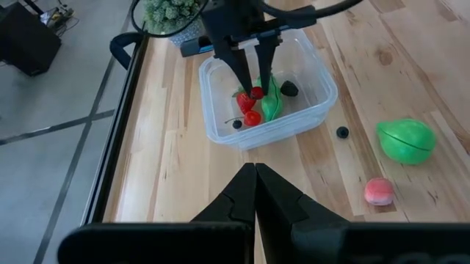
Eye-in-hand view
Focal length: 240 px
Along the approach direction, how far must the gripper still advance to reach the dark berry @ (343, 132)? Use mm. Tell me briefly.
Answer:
196 mm or so.
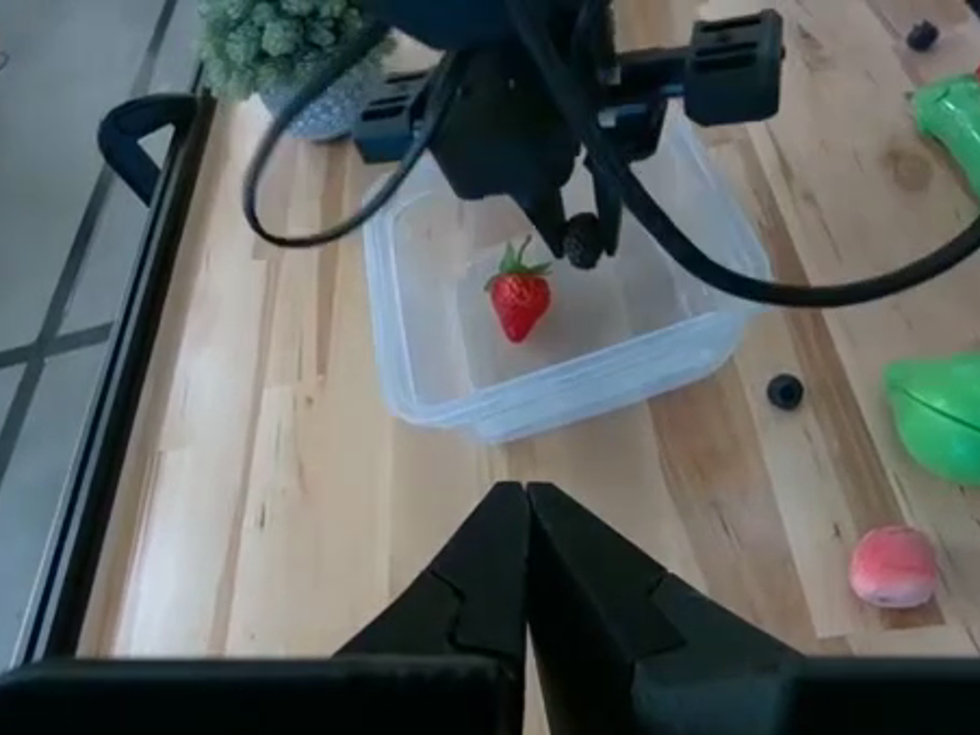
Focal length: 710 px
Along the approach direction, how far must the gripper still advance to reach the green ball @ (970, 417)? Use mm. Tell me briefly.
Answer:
129 mm or so.
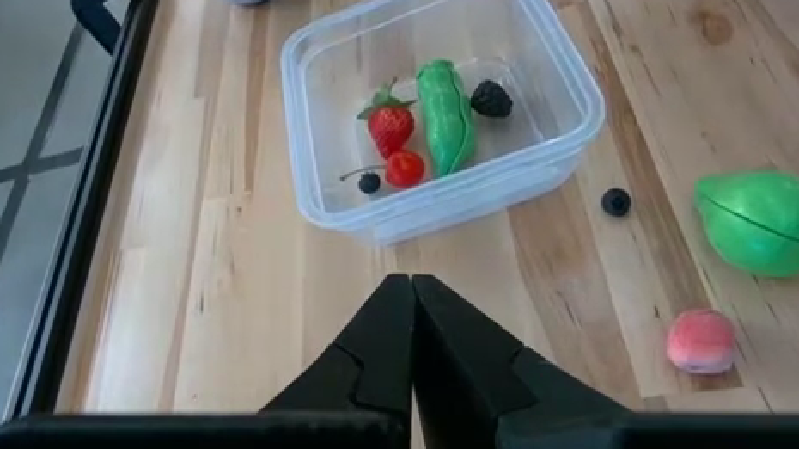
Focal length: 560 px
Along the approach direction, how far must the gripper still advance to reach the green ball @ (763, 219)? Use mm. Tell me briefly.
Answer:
130 mm or so.
